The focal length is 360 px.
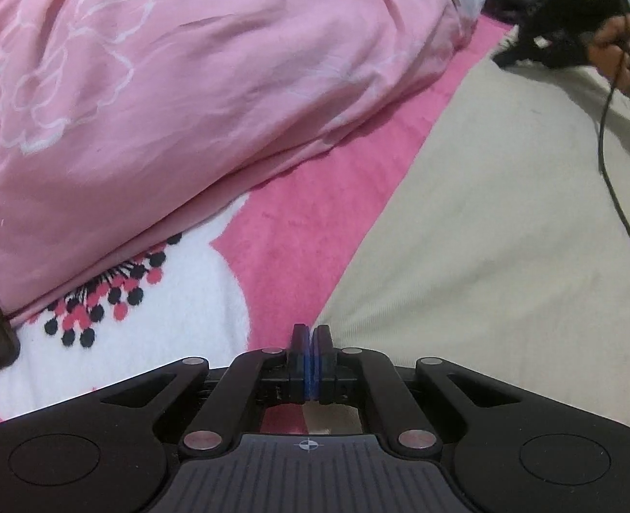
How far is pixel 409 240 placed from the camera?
19.6 centimetres

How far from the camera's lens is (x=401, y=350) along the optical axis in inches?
6.28

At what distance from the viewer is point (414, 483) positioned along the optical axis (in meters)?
0.05

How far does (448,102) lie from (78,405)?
1.036ft

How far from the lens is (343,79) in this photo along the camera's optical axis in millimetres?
197

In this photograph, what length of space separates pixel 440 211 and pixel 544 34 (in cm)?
25.4

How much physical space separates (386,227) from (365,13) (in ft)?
0.51

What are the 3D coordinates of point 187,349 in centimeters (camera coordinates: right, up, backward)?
(-6.3, -4.6, -16.8)

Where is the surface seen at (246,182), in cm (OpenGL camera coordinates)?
(-3.9, 4.2, -20.3)

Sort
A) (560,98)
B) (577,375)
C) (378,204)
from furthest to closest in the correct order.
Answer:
1. (560,98)
2. (378,204)
3. (577,375)

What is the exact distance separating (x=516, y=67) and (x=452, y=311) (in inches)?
11.91

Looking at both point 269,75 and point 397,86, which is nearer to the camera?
point 269,75

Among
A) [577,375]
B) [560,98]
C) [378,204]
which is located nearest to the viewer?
[577,375]

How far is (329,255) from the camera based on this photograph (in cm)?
19.9

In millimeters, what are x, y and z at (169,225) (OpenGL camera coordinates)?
(-79, 17, -187)

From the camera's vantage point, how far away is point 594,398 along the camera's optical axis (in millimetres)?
143

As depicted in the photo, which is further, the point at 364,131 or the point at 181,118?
the point at 364,131

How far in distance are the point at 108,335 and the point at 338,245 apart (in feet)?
0.45

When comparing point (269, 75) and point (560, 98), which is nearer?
point (269, 75)

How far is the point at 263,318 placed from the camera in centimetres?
18.1

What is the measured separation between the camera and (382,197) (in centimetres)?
21.8

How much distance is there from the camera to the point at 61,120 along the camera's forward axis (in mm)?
122

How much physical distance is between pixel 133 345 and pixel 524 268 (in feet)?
0.72
